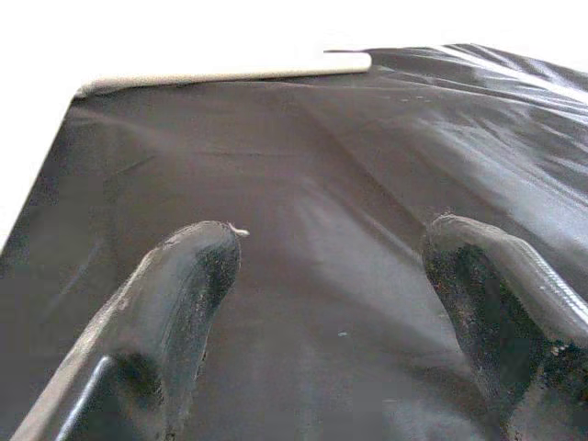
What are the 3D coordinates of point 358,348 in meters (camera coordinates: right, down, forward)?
(0.030, 0.063, 0.182)

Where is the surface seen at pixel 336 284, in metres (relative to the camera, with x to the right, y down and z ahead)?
(0.022, 0.036, 0.207)

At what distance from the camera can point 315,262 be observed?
0.712 ft

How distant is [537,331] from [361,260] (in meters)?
0.159

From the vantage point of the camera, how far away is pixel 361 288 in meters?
0.205

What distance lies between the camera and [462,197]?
255 mm

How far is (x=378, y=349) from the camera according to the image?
0.181 meters

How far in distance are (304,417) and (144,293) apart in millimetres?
126

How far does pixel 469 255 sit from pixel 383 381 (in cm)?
11.5

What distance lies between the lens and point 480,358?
76mm

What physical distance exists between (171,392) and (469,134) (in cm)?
30.9

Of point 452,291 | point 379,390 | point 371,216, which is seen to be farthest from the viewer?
point 371,216

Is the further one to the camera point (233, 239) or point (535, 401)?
point (233, 239)

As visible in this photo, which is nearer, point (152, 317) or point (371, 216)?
point (152, 317)

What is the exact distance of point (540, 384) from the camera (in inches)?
2.43

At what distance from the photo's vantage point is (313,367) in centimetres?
17.6

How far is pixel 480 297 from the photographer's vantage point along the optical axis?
7.6cm

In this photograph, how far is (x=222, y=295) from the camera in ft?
0.299

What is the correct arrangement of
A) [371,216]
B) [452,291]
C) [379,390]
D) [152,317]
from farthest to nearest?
1. [371,216]
2. [379,390]
3. [452,291]
4. [152,317]

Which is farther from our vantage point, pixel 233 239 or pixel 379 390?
pixel 379 390

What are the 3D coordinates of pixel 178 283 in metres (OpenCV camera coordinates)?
(-0.022, 0.012, 0.068)
